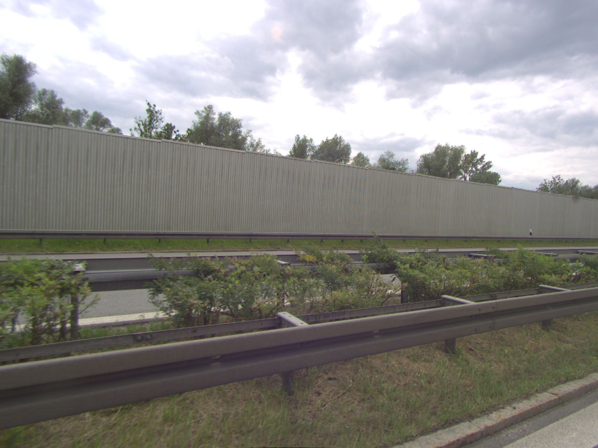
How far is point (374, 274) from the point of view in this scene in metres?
3.89

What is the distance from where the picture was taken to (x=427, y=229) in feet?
84.2

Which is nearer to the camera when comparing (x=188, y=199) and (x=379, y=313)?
(x=379, y=313)

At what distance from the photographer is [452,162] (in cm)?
6687

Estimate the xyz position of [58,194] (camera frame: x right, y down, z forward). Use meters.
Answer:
(-9.38, -1.10, 14.08)

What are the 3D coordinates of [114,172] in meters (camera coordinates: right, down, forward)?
(-7.67, -2.06, 15.12)

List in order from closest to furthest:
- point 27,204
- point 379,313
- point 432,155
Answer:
point 379,313
point 27,204
point 432,155

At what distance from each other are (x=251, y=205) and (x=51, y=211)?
8.49 meters

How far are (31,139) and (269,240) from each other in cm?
1006

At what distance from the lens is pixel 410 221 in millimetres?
24696

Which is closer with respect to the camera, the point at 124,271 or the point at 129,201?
the point at 124,271

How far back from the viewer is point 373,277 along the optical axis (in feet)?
13.1

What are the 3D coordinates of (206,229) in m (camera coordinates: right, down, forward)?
(-3.88, 0.23, 15.25)

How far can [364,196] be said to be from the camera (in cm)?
2247

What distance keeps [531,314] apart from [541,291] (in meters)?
0.27

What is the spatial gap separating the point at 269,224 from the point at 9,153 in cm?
1107

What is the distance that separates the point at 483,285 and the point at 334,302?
2.49 meters

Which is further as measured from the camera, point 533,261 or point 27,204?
point 27,204

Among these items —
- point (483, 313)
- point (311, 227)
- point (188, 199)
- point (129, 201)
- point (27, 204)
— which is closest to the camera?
point (483, 313)

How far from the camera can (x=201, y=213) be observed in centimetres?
1712

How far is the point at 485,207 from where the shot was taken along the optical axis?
29.3 m

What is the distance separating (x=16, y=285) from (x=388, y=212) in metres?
22.4

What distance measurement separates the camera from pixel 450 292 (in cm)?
445
